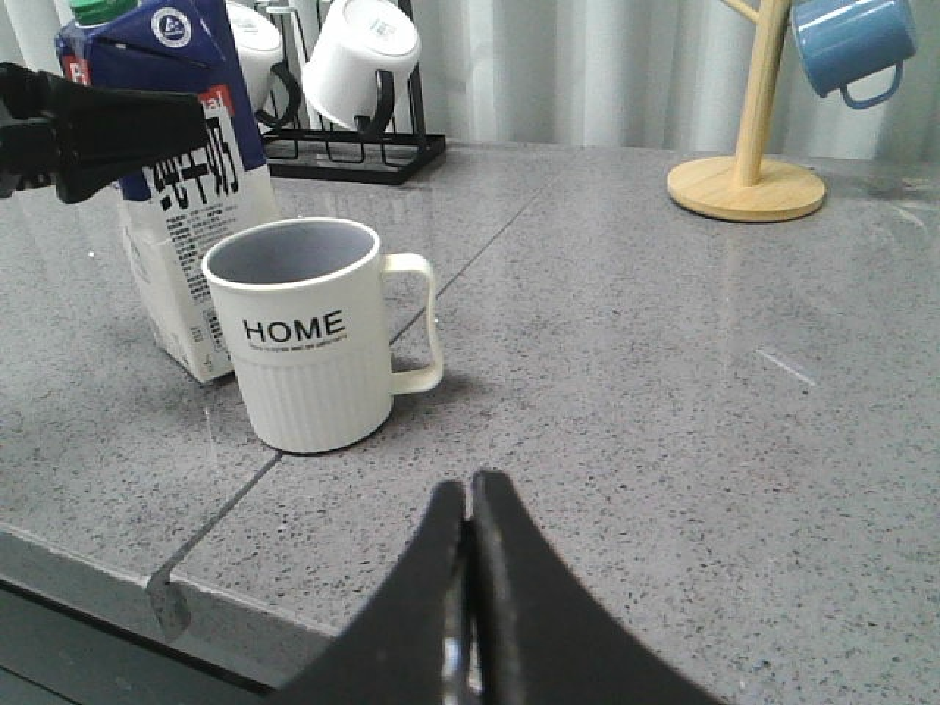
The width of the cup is 10.3 centimetres.
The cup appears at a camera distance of 32.8 centimetres.
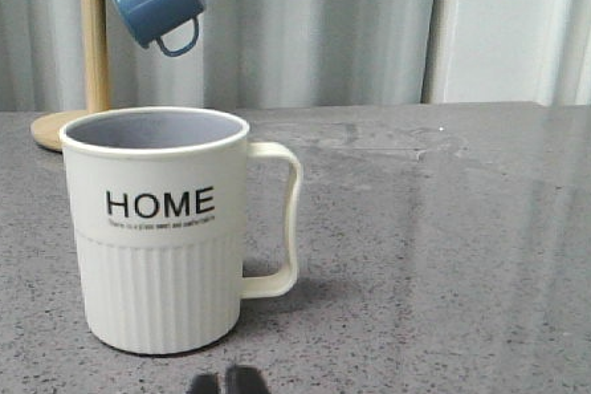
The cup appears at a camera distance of 26.8 centimetres.
